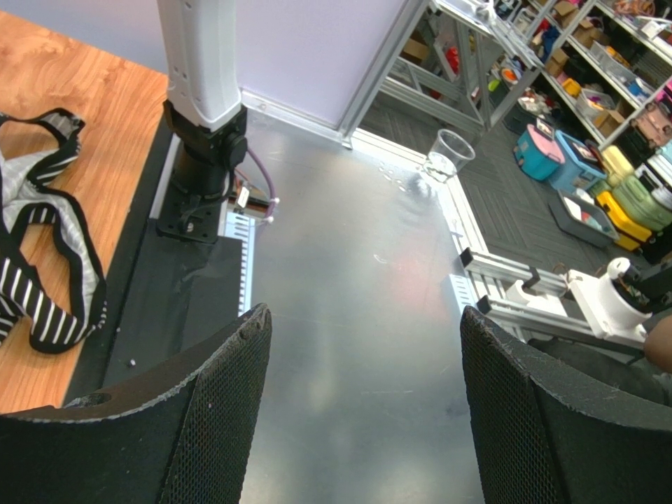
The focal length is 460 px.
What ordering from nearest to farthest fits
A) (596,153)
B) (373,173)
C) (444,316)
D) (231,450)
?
(231,450) → (444,316) → (373,173) → (596,153)

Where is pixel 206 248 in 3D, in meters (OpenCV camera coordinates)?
(-0.157, -0.004, 0.569)

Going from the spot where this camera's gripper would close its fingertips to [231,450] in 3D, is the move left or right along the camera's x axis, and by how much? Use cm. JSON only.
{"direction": "left", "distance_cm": 3.4}

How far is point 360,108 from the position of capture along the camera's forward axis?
0.875 meters

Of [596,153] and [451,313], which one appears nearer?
[451,313]

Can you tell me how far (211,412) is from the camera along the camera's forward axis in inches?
3.65

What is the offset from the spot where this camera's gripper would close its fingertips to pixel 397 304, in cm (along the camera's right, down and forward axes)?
(8.1, 5.6, 50.8)

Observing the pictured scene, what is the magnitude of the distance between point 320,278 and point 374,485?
0.875 ft

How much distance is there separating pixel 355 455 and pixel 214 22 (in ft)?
1.424

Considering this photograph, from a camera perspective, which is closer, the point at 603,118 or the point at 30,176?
the point at 30,176

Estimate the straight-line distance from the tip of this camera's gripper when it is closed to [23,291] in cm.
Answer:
36.0

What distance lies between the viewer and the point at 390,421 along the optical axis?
1.706 feet

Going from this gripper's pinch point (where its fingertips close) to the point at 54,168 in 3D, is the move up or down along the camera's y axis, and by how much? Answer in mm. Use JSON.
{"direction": "up", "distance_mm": 109}

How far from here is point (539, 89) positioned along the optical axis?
4.620 meters

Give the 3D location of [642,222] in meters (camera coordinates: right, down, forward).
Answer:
(2.433, -0.230, 3.420)

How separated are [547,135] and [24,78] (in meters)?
3.961

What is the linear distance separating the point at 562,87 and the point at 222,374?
5095mm

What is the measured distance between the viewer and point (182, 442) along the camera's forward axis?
0.079m

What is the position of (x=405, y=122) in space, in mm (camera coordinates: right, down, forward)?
(469, -863, 3020)

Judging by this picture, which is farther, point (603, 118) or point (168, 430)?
point (603, 118)

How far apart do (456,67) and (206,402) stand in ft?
12.763

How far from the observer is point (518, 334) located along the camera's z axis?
0.741m

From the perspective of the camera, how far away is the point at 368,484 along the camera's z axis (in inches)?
18.03

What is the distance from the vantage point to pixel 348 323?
0.591m

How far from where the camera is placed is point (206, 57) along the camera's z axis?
0.416 m

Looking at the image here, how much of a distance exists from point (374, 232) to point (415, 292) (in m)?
0.124

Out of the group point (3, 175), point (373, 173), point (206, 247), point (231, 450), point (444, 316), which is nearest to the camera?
point (231, 450)
